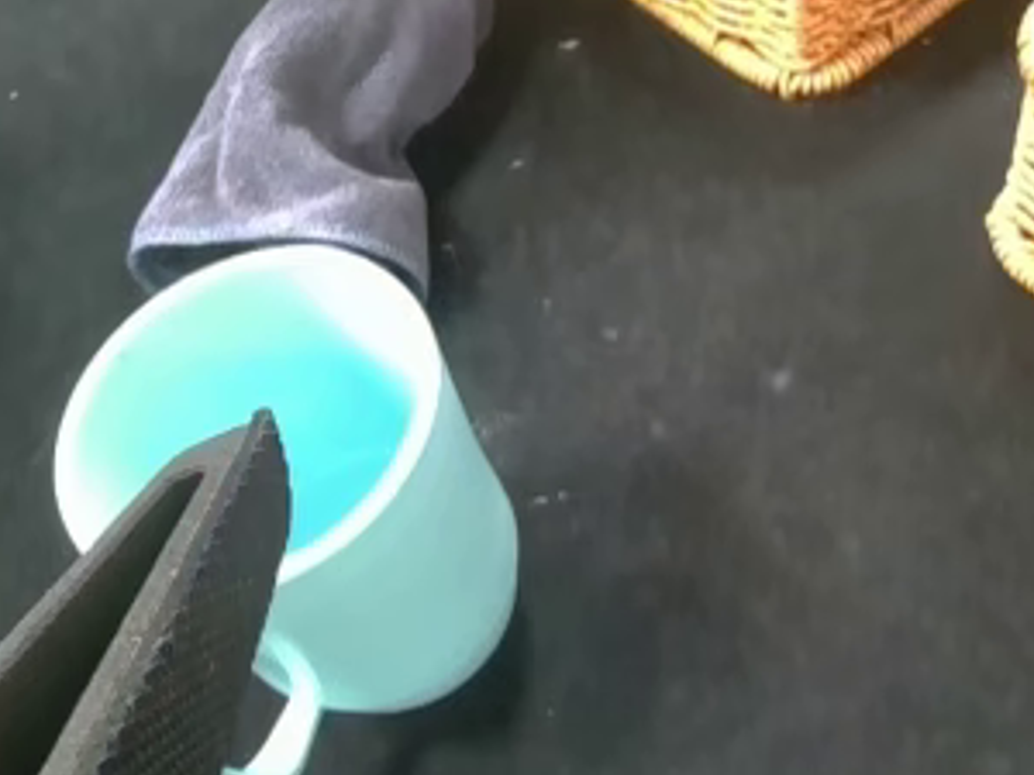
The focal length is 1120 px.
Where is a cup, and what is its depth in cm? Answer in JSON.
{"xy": [291, 332], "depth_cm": 24.7}
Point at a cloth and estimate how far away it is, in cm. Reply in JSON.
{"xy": [346, 74], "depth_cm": 34.1}
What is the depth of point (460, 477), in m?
0.234
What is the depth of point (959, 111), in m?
0.339
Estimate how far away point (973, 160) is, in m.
0.330
